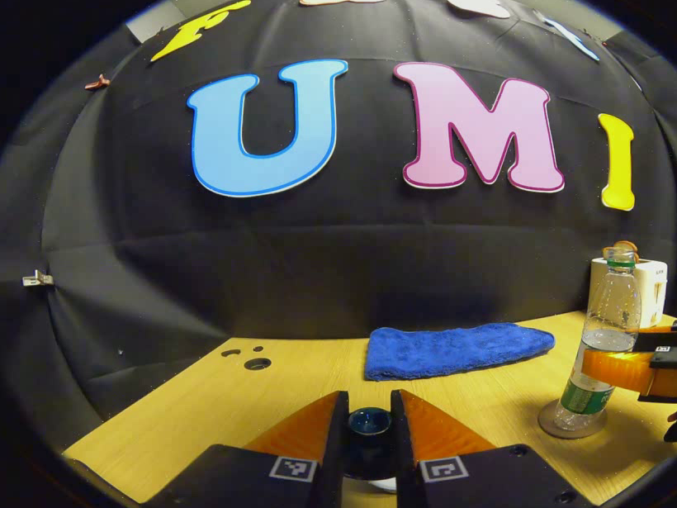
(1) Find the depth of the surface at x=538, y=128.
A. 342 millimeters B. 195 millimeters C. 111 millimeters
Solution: A. 342 millimeters
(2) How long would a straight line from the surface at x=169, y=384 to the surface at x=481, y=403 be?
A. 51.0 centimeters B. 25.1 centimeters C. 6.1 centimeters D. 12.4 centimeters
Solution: A. 51.0 centimeters
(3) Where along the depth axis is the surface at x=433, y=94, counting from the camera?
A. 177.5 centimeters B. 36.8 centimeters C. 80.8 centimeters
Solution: B. 36.8 centimeters
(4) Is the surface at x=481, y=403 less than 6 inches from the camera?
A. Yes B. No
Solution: B. No
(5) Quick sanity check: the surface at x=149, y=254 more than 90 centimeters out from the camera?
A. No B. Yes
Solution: A. No
